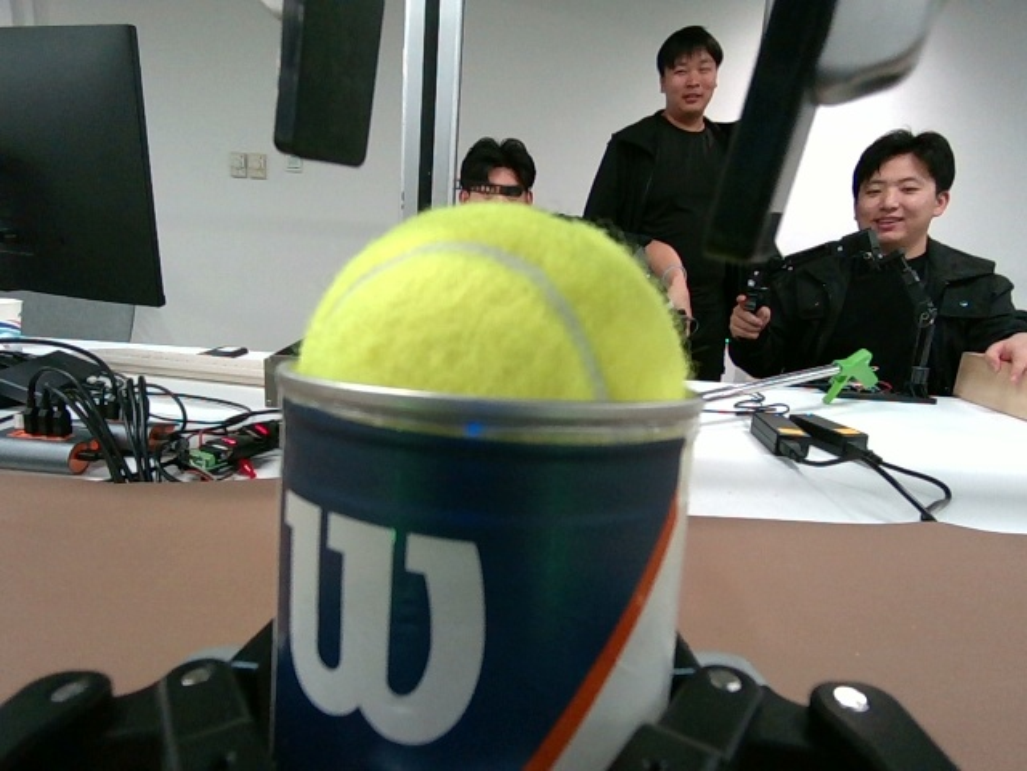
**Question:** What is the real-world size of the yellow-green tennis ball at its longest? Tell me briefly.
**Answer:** Measured along its longest side, the yellow-green tennis ball is about 2.0 inches.

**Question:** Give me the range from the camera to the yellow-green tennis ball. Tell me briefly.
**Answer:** Along the camera's viewing axis, the yellow-green tennis ball is 3.3 inches out.

